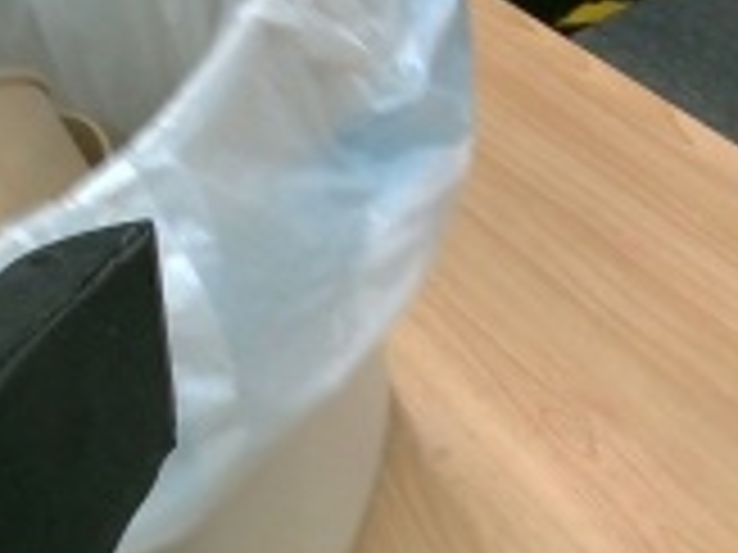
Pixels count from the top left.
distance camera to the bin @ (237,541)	0.30 meters
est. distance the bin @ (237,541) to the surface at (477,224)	0.23 meters
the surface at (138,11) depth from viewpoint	0.32 meters
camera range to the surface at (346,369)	0.22 meters
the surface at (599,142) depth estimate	0.52 meters
